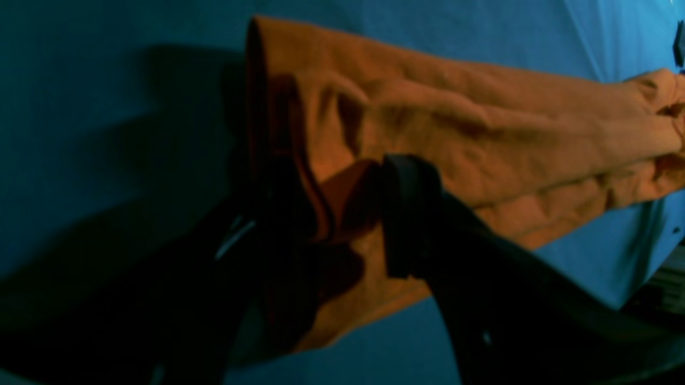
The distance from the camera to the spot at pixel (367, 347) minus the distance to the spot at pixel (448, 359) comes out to -0.034 m.
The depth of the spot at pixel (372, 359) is 0.151 m.
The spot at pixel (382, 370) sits 0.156 m from the camera.
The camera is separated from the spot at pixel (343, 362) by 0.142 m.
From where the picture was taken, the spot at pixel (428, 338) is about 0.171 m away.
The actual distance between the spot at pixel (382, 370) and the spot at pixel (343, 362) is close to 0.028 m.
